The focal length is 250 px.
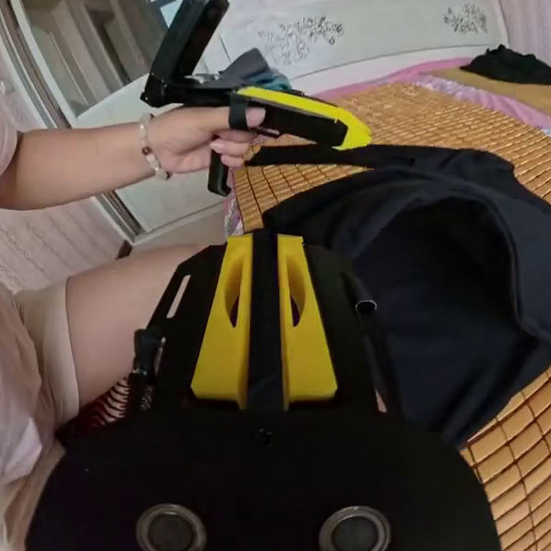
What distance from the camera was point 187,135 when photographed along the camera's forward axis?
20.5 centimetres

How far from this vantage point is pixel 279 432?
0.167 feet

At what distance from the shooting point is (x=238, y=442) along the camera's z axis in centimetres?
4.8

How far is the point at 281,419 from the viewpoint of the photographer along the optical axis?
53 mm

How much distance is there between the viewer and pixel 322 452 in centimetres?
4.7

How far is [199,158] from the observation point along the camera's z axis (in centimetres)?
24.0

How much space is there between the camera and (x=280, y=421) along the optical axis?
53 mm
